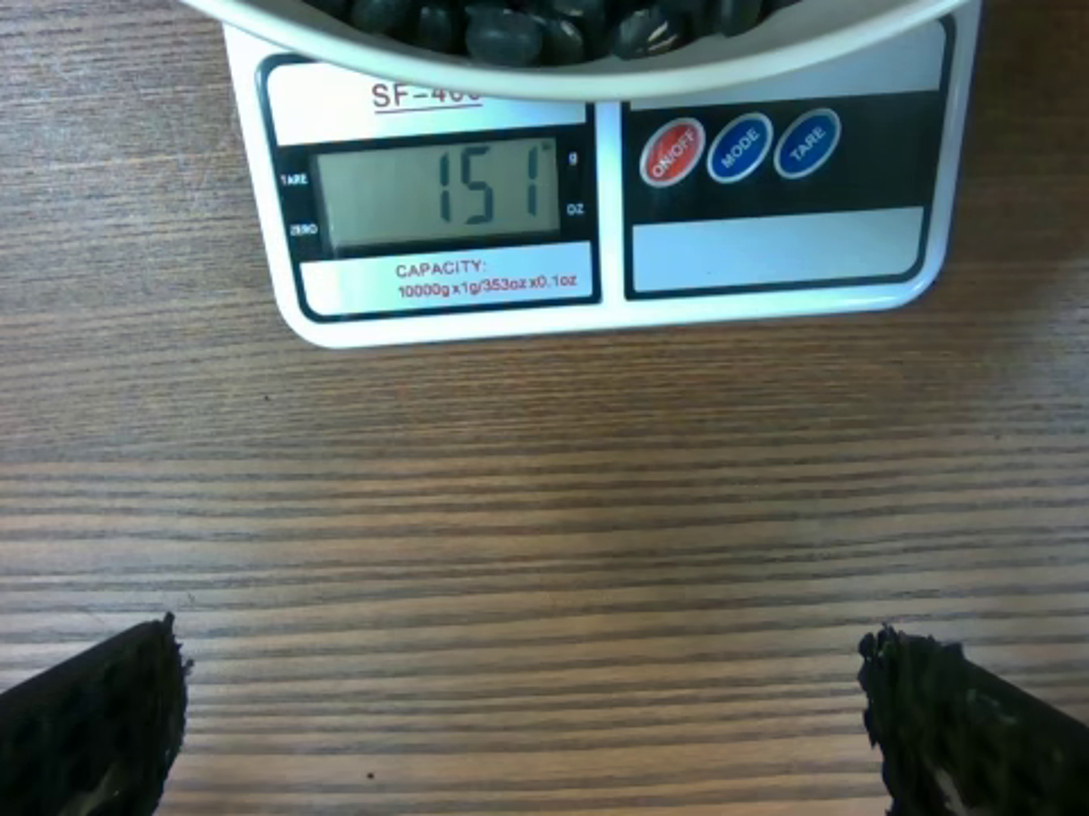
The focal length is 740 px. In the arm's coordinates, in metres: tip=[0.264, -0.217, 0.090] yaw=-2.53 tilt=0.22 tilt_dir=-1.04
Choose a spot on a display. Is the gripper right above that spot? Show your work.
Display: pixel (445, 191)
Going straight down, the gripper lands at: (531, 446)
Error right in the picture ~ -0.018 m
Error up in the picture ~ 0.063 m
Picture right, in the arm's axes = (cos(yaw), sin(yaw)) = (cos(-2.53), sin(-2.53)) = (-0.819, -0.574)
Picture up, in the arm's axes = (-sin(yaw), cos(yaw)) = (0.574, -0.819)
Move = error right * picture right + error up * picture up = -0.018 * (-0.819, -0.574) + 0.063 * (0.574, -0.819) = (0.051, -0.041) m
New position = tip + move = (0.264, -0.217) + (0.051, -0.041) = (0.315, -0.258) m
Distance to move = sqrt(0.051**2 + (-0.041)**2) = 0.065 m
Lined up (within 0.02 m)? 0.065 >= 0.02, so no
